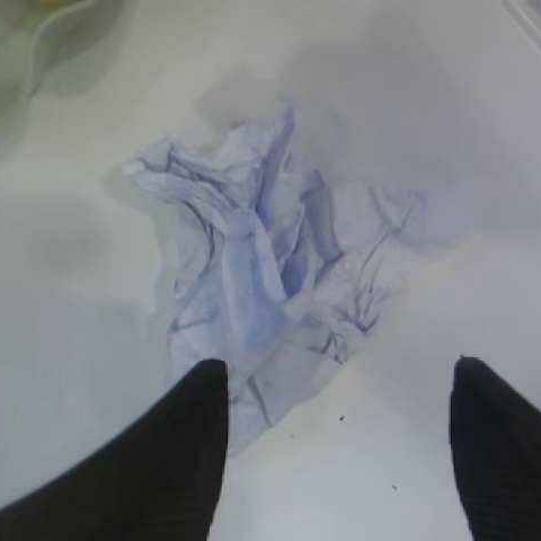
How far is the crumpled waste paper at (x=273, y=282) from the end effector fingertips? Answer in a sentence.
From the fingertips, the distance to the crumpled waste paper at (x=273, y=282) comes to 2 inches.
